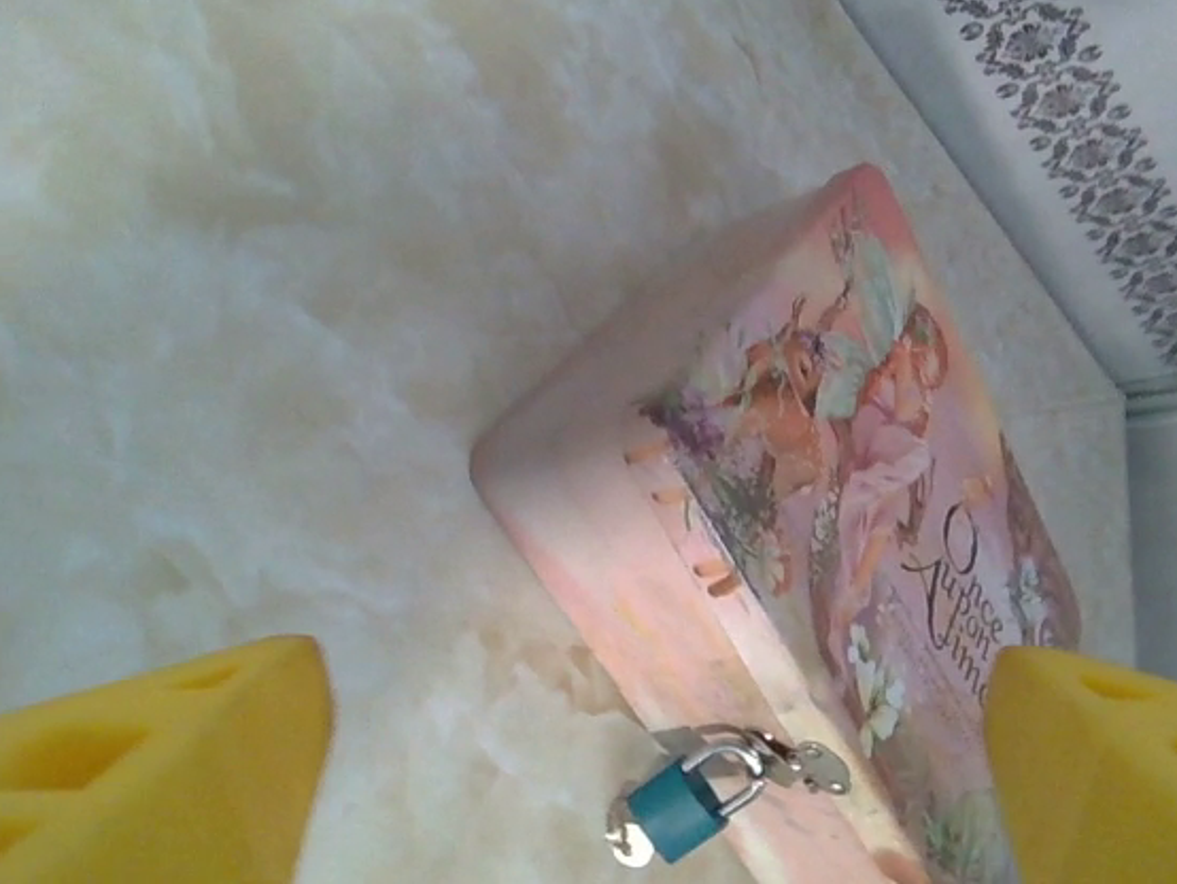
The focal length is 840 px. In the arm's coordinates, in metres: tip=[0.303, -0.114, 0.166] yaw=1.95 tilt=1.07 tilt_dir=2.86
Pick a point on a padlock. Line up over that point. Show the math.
Padlock: pixel (676, 808)
Going straight down, the gripper lands at: (159, 658)
Gap right in the image ≈ 0.146 m
Gap up in the image ≈ -0.044 m
Image right, in the arm's axes = (cos(yaw), sin(yaw)) = (cos(1.95), sin(1.95)) = (-0.370, 0.929)
Image up, in the arm's axes = (-sin(yaw), cos(yaw)) = (-0.929, -0.370)
Move = gap right * image right + gap up * image up = 0.146 * (-0.370, 0.929) + (-0.044) * (-0.929, -0.370) = (-0.013, 0.152) m
New position = tip + move = (0.303, -0.114) + (-0.013, 0.152) = (0.290, 0.038) m
Length of the move = sqrt((-0.013)^2 + 0.152^2) = 0.153 m
Lined up before the move (within 0.02 m)? 0.153 >= 0.02, so no
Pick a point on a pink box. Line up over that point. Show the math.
Pink box: pixel (761, 489)
Going straight down, the gripper lands at: (159, 658)
Gap right in the image ≈ 0.114 m
Gap up in the image ≈ 0.046 m
Image right, in the arm's axes = (cos(yaw), sin(yaw)) = (cos(1.95), sin(1.95)) = (-0.370, 0.929)
Image up, in the arm's axes = (-sin(yaw), cos(yaw)) = (-0.929, -0.370)
Move = gap right * image right + gap up * image up = 0.114 * (-0.370, 0.929) + 0.046 * (-0.929, -0.370) = (-0.085, 0.089) m
New position = tip + move = (0.303, -0.114) + (-0.085, 0.089) = (0.218, -0.025) m
Length of the move = sqrt((-0.085)^2 + 0.089^2) = 0.123 m
Lined up before the move (within 0.02 m)? 0.123 >= 0.02, so no
